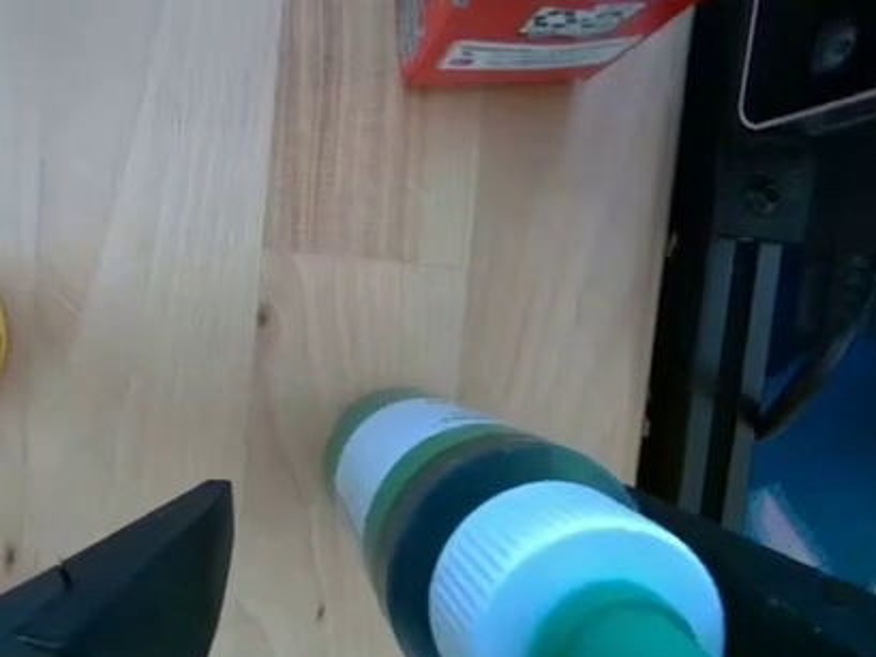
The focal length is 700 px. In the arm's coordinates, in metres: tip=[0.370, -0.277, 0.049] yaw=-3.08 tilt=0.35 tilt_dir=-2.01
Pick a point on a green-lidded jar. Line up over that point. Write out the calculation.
Green-lidded jar: at (549, 600)
Spot straight below the gripper: (413, 513)
Gap right in the image: about 0.002 m
Gap up in the image: about 0.000 m
Image right, in the arm's axes = (cos(yaw), sin(yaw)) = (cos(-3.08), sin(-3.08)) = (-0.998, -0.062)
Image up, in the arm's axes = (-sin(yaw), cos(yaw)) = (0.062, -0.998)
Move = gap right * image right + gap up * image up = 0.002 * (-0.998, -0.062) + 0.000 * (0.062, -0.998) = (-0.002, 0.000) m
Goal = tip + move = (0.370, -0.277) + (-0.002, 0.000) = (0.368, -0.277) m
Distance to move = sqrt((-0.002)^2 + 0.000^2) = 0.002 m
Lined up before the move (within 0.02 m)? 0.002 < 0.02, so yes
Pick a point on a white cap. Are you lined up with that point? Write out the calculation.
White cap: at (549, 538)
Spot straight below the gripper: (413, 513)
Gap right in the image: about 0.002 m
Gap up in the image: about 0.006 m (as if seen from straight overhead; perspective puts the point's pixel below the landing spot)
Image right, in the arm's axes = (cos(yaw), sin(yaw)) = (cos(-3.08), sin(-3.08)) = (-0.998, -0.062)
Image up, in the arm's axes = (-sin(yaw), cos(yaw)) = (0.062, -0.998)
Move = gap right * image right + gap up * image up = 0.002 * (-0.998, -0.062) + 0.006 * (0.062, -0.998) = (-0.002, -0.006) m
Goal = tip + move = (0.370, -0.277) + (-0.002, -0.006) = (0.368, -0.283) m
Distance to move = sqrt((-0.002)^2 + (-0.006)^2) = 0.006 m
Lined up (within 0.02 m)? 0.006 < 0.02, so yes
